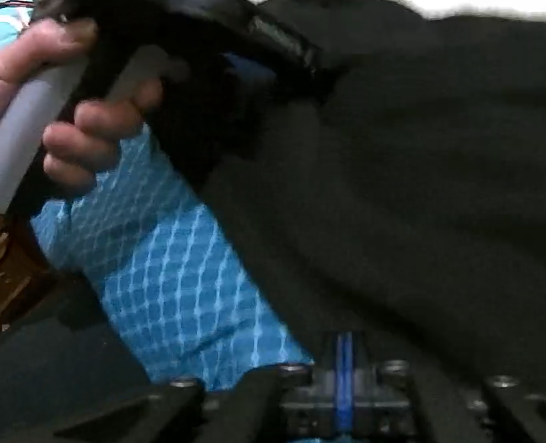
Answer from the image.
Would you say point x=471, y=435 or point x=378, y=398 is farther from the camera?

point x=378, y=398

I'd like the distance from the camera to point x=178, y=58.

approx. 243 mm

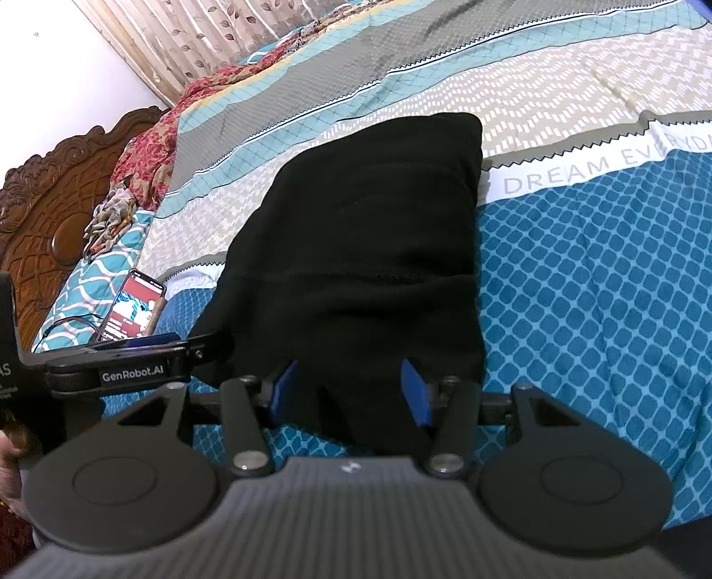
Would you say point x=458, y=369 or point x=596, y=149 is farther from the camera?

point x=596, y=149

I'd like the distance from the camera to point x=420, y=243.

approx. 170 mm

